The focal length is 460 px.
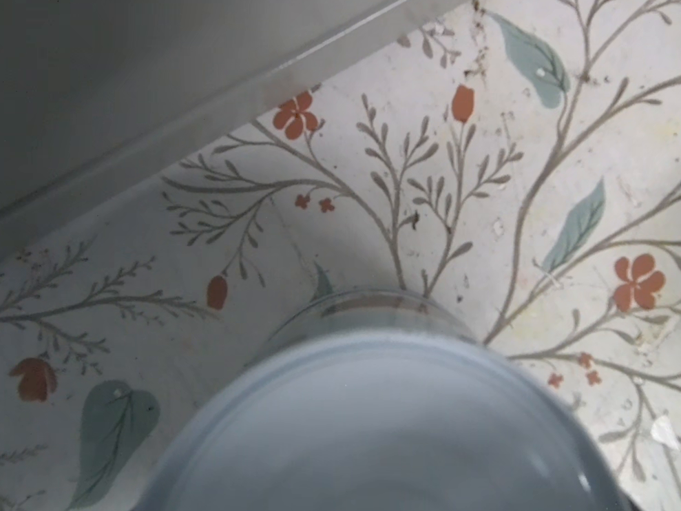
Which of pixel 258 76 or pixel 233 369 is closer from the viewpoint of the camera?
pixel 258 76

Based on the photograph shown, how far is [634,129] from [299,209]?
9.9 cm

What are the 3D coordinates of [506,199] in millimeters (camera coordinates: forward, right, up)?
(128, 48, 15)

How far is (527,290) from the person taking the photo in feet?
0.421

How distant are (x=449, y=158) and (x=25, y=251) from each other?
0.120 meters

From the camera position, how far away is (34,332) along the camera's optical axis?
13.5cm

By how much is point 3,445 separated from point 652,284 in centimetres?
18.3

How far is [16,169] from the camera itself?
9.8cm

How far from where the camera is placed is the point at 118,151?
0.111 m

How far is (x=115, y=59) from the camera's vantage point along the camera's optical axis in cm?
7.9

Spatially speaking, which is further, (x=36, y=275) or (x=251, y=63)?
(x=36, y=275)

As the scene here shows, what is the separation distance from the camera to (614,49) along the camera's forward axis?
12.6 centimetres

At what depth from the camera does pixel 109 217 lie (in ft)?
0.440

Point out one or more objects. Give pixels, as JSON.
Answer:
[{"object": "blue-grey can", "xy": [376, 485]}]

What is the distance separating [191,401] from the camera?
0.134 meters

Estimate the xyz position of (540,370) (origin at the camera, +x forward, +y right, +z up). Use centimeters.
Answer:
(12.8, 5.7, -3.0)

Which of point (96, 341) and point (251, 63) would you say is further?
point (96, 341)

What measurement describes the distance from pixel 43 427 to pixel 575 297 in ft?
0.490
